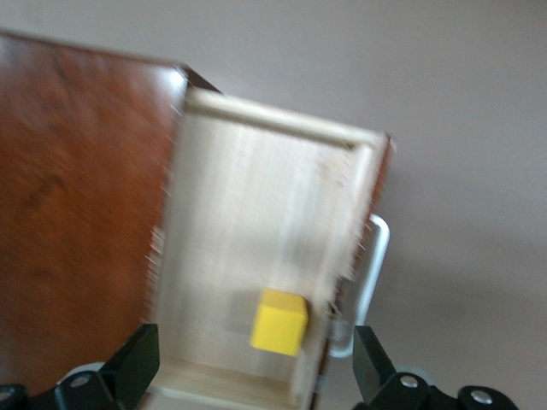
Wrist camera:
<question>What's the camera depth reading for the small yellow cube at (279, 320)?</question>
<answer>350mm</answer>
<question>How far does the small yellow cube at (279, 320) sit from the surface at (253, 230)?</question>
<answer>104mm</answer>
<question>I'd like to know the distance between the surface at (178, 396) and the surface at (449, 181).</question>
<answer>442mm</answer>
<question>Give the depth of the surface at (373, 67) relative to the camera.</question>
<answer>458mm</answer>
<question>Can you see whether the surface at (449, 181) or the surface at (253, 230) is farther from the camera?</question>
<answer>The surface at (449, 181)</answer>
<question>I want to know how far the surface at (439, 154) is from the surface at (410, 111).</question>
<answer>73mm</answer>
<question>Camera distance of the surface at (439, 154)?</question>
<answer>466mm</answer>
